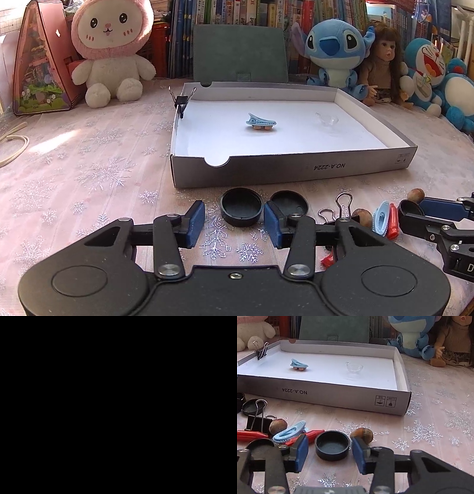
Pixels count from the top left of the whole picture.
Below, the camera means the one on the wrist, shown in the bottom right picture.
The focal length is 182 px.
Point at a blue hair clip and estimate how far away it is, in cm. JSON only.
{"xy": [290, 432], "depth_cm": 18.3}
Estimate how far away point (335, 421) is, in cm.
21.6
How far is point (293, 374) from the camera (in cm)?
33.1
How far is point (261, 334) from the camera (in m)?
0.526
